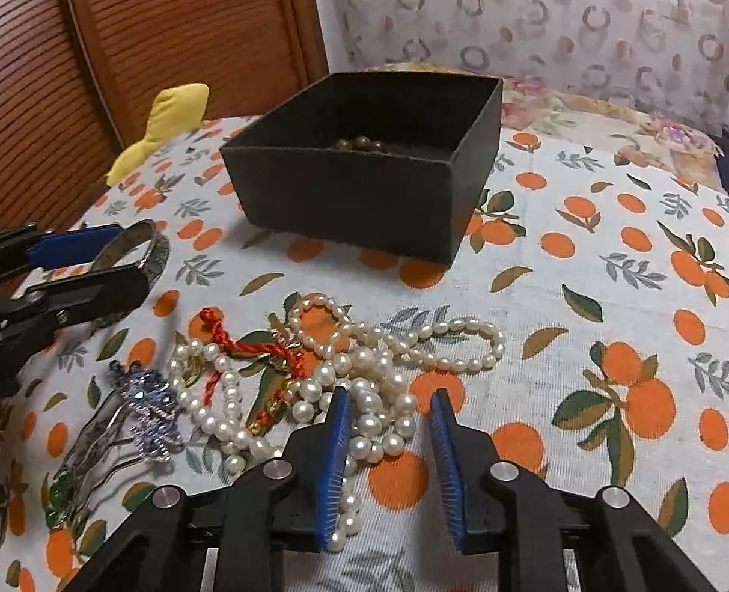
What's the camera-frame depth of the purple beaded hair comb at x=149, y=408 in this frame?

roughly 13.2 cm

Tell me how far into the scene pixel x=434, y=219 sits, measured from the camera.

roughly 15.5 cm

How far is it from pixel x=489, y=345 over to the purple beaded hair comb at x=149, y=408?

roughly 14.4 cm

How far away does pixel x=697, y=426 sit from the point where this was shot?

roughly 9.6 cm

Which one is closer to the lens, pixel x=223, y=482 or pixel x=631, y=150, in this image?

pixel x=223, y=482

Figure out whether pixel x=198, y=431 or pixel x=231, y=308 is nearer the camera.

pixel x=198, y=431

